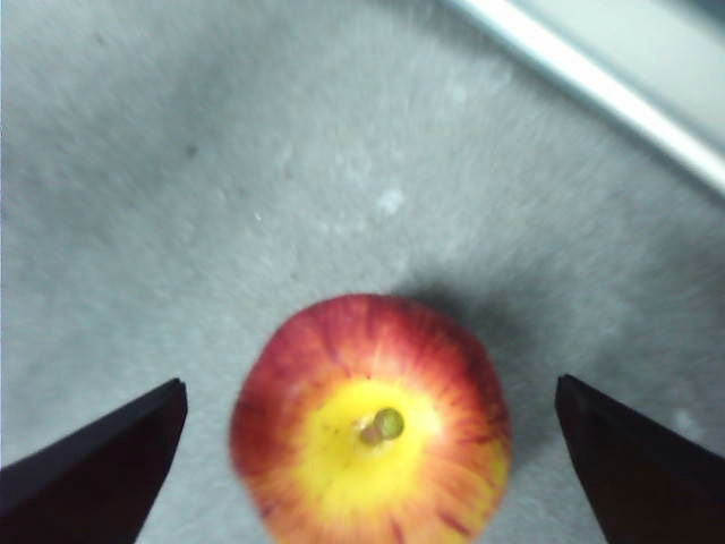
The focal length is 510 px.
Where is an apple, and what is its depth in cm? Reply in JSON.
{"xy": [368, 433], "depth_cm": 11.2}
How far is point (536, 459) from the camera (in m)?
0.164
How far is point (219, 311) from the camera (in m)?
0.187
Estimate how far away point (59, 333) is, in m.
0.193
